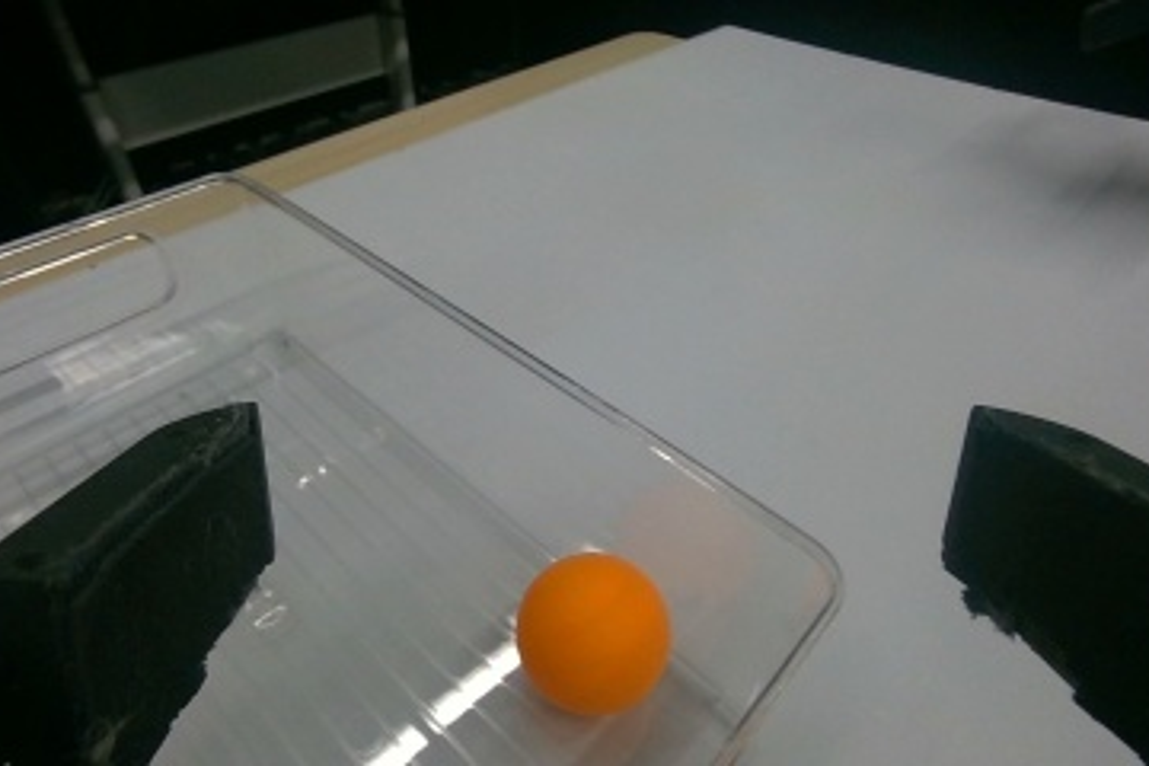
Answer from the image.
[request] Quick one: depth of the tray?
[reply] 26cm.
[request] Depth estimate for the orange ball, please.
[reply] 17cm.
[request] Planning a pinch grasp on the orange ball: how wide is it?
[reply] 4cm.
